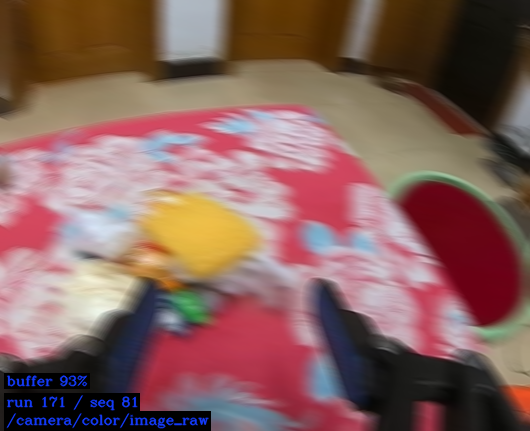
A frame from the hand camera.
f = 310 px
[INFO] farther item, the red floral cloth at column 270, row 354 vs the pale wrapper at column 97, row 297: the red floral cloth
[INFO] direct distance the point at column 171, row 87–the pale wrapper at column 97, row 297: 1705 mm
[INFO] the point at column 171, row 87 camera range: 1599 mm
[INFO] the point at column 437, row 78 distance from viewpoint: 2327 mm
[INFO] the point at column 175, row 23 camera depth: 1406 mm
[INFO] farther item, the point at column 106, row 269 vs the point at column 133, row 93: the point at column 133, row 93
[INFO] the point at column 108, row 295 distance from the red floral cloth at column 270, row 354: 114 mm
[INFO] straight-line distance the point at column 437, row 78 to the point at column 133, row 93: 2570 mm
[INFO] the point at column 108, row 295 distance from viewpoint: 155 mm
